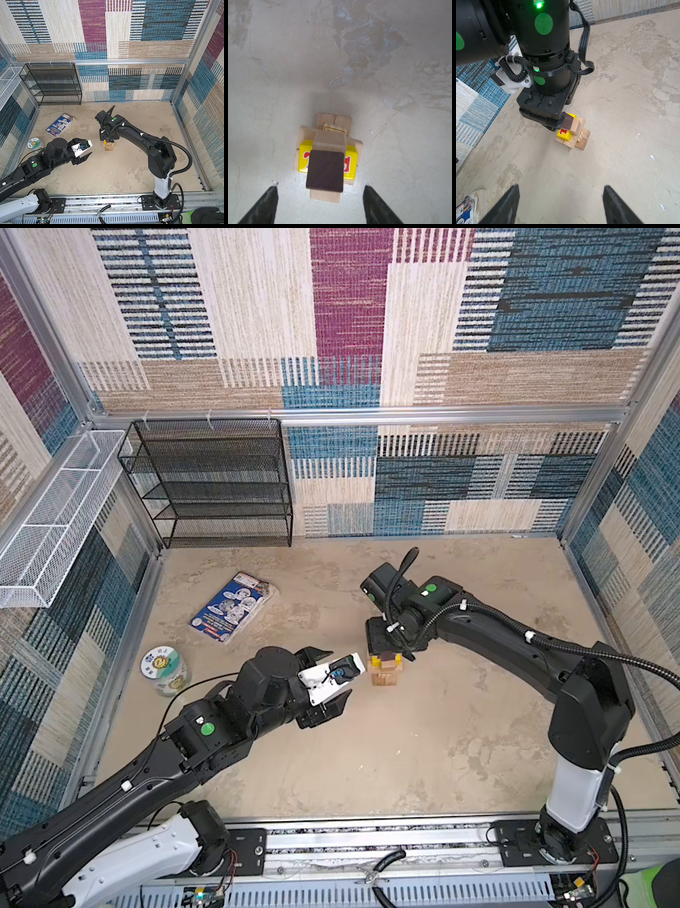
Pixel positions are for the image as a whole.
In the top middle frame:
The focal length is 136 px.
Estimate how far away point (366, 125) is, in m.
0.207
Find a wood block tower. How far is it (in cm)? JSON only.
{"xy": [329, 140], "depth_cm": 12.5}
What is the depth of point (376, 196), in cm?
8.2
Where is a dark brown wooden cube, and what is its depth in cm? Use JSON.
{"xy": [325, 171], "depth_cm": 11.0}
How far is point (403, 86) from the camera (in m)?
0.195
